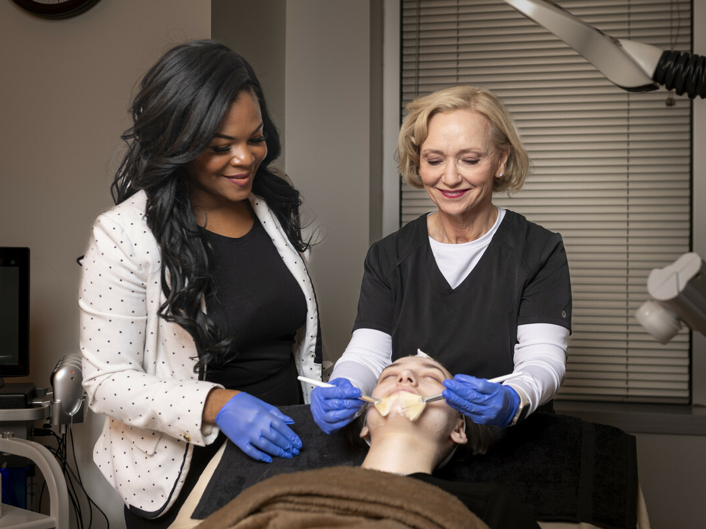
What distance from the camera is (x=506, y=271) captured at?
139cm

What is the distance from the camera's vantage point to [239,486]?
125 cm

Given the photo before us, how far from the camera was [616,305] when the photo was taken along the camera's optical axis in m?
2.58

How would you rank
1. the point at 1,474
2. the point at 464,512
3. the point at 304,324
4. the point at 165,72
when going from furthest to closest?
the point at 1,474 → the point at 304,324 → the point at 165,72 → the point at 464,512

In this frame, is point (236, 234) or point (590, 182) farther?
point (590, 182)

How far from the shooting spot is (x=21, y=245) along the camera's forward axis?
2.11m

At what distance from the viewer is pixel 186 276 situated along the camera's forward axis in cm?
129

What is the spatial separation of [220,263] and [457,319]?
0.52 meters

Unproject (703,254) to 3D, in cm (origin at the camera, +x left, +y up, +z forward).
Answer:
(-134, 4, 249)

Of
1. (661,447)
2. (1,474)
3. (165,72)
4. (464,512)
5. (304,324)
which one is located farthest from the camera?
(661,447)

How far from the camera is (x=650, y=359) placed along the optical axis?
256cm

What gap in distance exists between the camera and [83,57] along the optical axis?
2.08m

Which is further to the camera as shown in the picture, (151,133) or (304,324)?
(304,324)

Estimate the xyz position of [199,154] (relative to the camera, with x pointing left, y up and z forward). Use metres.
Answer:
(0.29, 0.21, 1.25)

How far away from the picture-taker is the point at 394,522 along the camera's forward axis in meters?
0.92

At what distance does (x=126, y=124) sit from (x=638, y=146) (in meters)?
1.90

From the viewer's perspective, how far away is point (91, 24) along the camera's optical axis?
2.07m

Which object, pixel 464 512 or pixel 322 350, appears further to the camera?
pixel 322 350

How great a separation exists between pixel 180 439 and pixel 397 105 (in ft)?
5.95

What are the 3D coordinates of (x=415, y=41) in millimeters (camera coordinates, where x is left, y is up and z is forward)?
(-260, 921, 2723)

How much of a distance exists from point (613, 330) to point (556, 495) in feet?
5.02

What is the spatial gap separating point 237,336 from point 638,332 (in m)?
1.81

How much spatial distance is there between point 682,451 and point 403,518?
1.87 m
